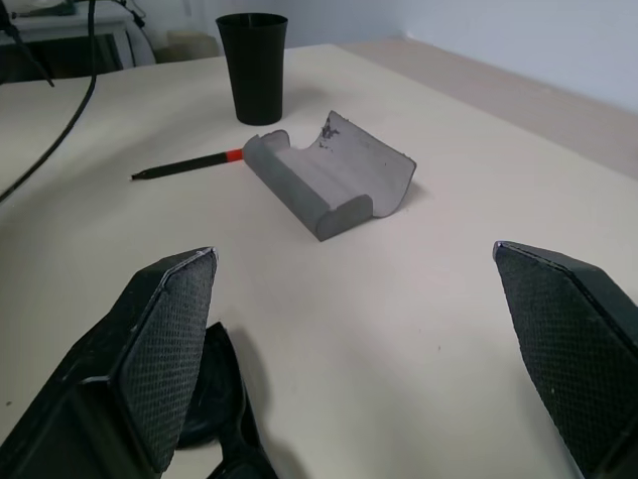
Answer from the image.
- Which one's further back, the point at (409,173) or the point at (227,166)? Return JSON.
- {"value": "point at (227,166)"}
- Would you say the point at (581,373) sits under 4 centimeters away from the camera? Return JSON.
- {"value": false}
- Of the point at (310,456) and the point at (418,222), which has the smaller depth? Return JSON.
- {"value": "point at (310,456)"}
- In this image, is the point at (311,428) over 40 centimeters away from the camera? Return JSON.
- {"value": false}
- distance camera the point at (577,411)
[cm] No need to be exact. Return JSON.
- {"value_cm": 7}
